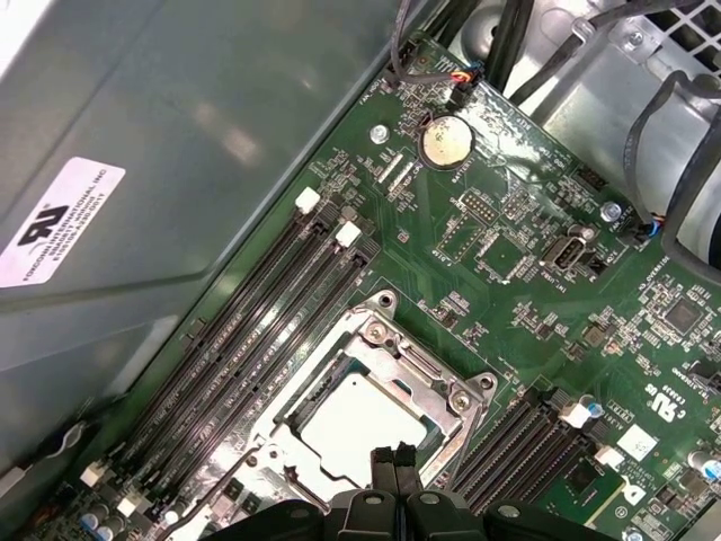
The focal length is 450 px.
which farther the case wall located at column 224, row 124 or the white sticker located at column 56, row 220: The case wall.
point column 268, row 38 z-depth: 102 mm.
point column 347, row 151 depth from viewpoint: 187 mm.
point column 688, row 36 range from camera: 176 mm.
